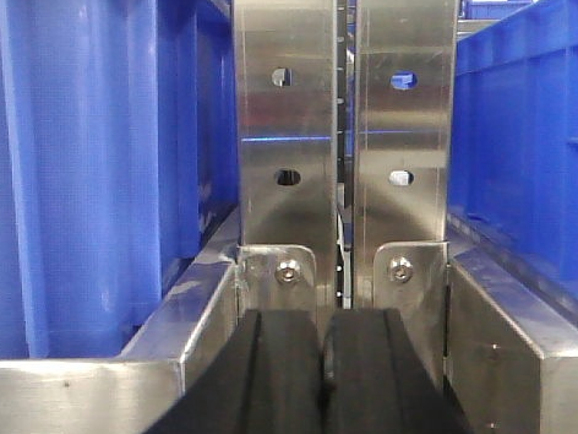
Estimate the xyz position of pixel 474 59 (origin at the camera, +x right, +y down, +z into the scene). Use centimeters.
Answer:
(15.1, -12.8, 48.5)

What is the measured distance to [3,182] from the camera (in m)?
0.226

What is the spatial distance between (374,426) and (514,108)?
1.053ft

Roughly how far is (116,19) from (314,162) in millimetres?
112

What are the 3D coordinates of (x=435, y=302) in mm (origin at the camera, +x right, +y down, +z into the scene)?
(78, 45, 325)

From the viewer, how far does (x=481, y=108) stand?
1.568 ft

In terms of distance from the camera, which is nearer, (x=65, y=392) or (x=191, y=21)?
(x=65, y=392)

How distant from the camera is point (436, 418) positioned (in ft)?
0.268

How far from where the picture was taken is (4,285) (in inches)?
9.26

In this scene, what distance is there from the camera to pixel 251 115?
289mm

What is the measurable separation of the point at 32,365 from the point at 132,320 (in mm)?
55

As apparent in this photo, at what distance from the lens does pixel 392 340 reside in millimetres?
101

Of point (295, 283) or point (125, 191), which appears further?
point (295, 283)

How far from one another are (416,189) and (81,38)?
0.574 ft

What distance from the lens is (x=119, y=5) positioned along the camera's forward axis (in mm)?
238

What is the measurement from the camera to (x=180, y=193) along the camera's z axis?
1.031ft

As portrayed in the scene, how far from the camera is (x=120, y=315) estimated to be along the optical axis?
0.839 feet

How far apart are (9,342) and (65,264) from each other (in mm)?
34

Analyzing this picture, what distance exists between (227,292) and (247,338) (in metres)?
0.186

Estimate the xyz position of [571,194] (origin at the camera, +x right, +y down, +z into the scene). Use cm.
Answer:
(14.4, -1.2, 30.7)
